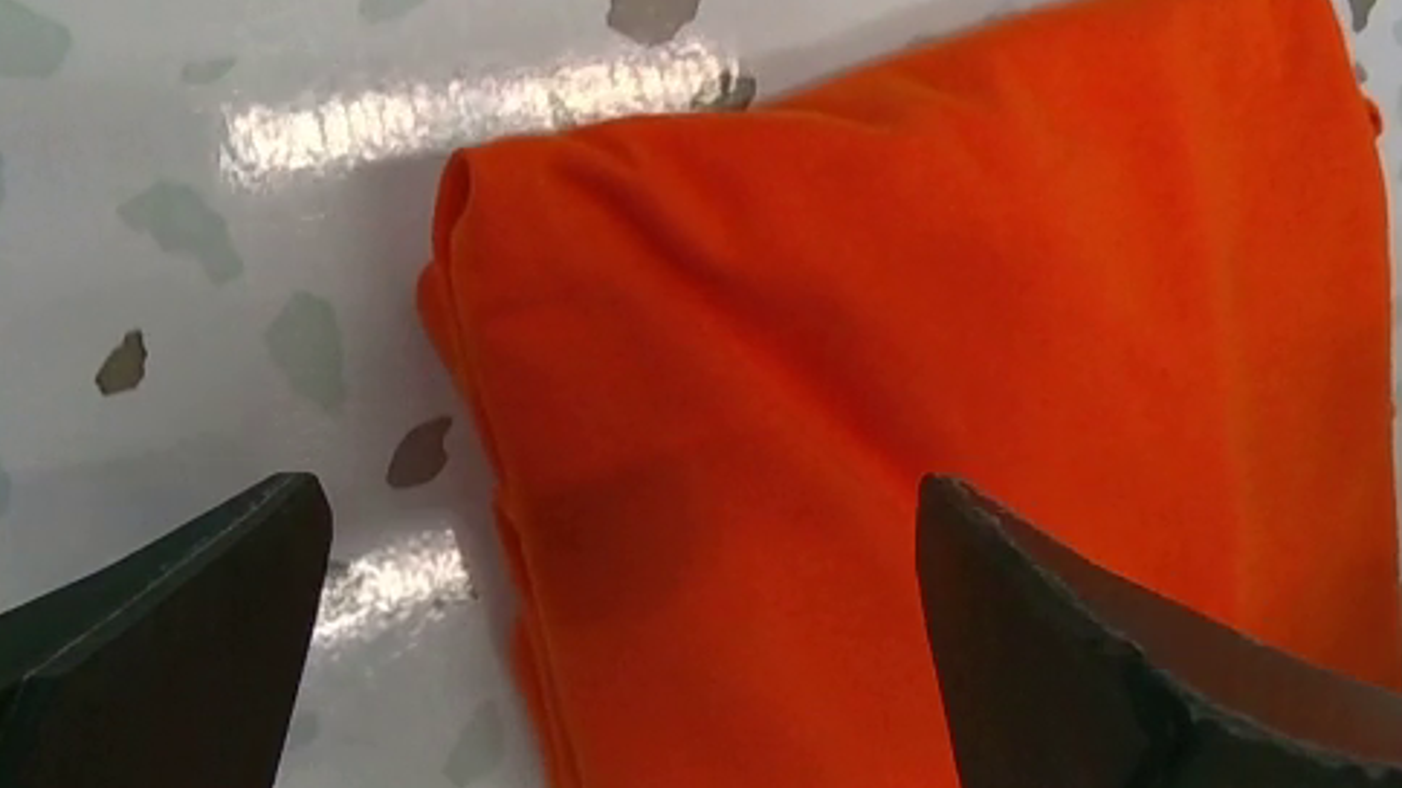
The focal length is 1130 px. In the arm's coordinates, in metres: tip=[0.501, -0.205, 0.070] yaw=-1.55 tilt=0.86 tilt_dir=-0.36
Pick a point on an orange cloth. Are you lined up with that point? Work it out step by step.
Orange cloth: pixel (1055, 256)
Going straight down, the gripper lands at: (542, 452)
Error right in the image: about 0.098 m
Error up in the image: about 0.031 m
Image right, in the arm's axes = (cos(yaw), sin(yaw)) = (cos(-1.55), sin(-1.55)) = (0.021, -1.000)
Image up, in the arm's axes = (-sin(yaw), cos(yaw)) = (1.000, 0.021)
Move = error right * image right + error up * image up = 0.098 * (0.021, -1.000) + 0.031 * (1.000, 0.021) = (0.033, -0.097) m
Goal = tip + move = (0.501, -0.205) + (0.033, -0.097) = (0.534, -0.302) m
Distance to move = sqrt(0.033^2 + (-0.097)^2) = 0.102 m
Lined up (within 0.02 m)? 0.102 >= 0.02, so no
